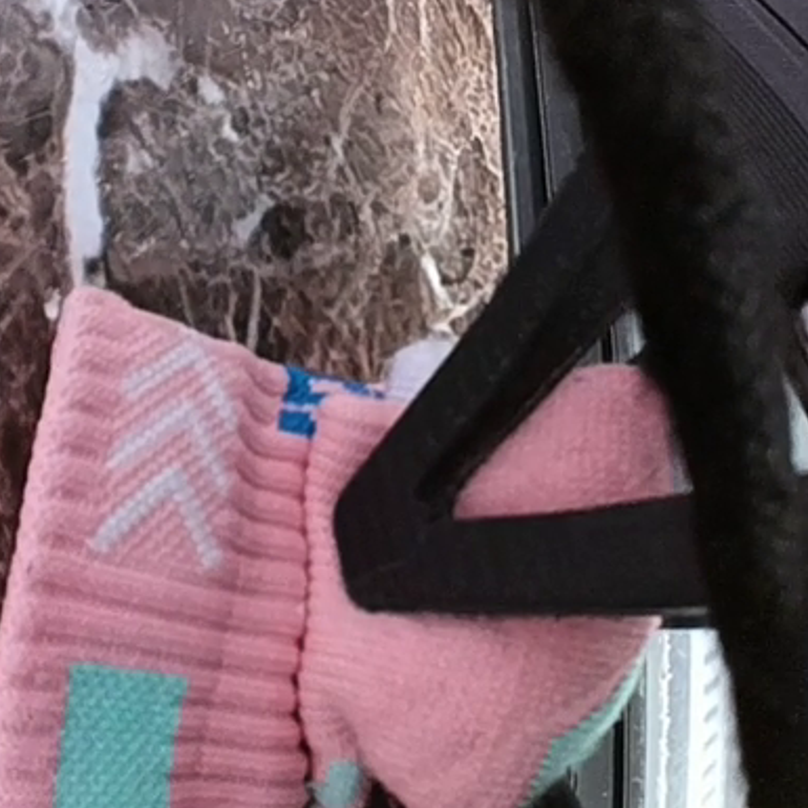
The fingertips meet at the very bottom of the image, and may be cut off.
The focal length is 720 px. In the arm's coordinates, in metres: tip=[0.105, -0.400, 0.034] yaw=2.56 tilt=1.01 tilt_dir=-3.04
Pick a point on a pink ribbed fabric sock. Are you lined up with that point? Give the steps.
Pink ribbed fabric sock: pixel (194, 706)
Spot straight below the gripper: (343, 742)
Offset right in the picture: about -0.035 m
Offset up in the picture: about 0.014 m
Picture right, in the arm's axes = (cos(yaw), sin(yaw)) = (cos(2.56), sin(2.56)) = (-0.836, 0.549)
Picture up, in the arm's axes = (-sin(yaw), cos(yaw)) = (-0.549, -0.836)
Move = offset right * picture right + offset up * picture up = -0.035 * (-0.836, 0.549) + 0.014 * (-0.549, -0.836) = (0.022, -0.031) m
New position = tip + move = (0.105, -0.400) + (0.022, -0.031) = (0.127, -0.431) m
Distance to move = sqrt(0.022^2 + (-0.031)^2) = 0.038 m
Lined up (within 0.02 m)? 0.038 >= 0.02, so no
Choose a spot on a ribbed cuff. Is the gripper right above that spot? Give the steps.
Ribbed cuff: pixel (139, 769)
Spot straight below the gripper: (343, 742)
Offset right in the picture: about -0.042 m
Offset up in the picture: about 0.007 m, ignoring height (the point only appears below the landing spot because of the viewpoint)
Picture right, in the arm's axes = (cos(yaw), sin(yaw)) = (cos(2.56), sin(2.56)) = (-0.836, 0.549)
Picture up, in the arm's axes = (-sin(yaw), cos(yaw)) = (-0.549, -0.836)
Move = offset right * picture right + offset up * picture up = -0.042 * (-0.836, 0.549) + 0.007 * (-0.549, -0.836) = (0.031, -0.029) m
New position = tip + move = (0.105, -0.400) + (0.031, -0.029) = (0.136, -0.429) m
Distance to move = sqrt(0.031^2 + (-0.029)^2) = 0.042 m
Lined up (within 0.02 m)? 0.042 >= 0.02, so no
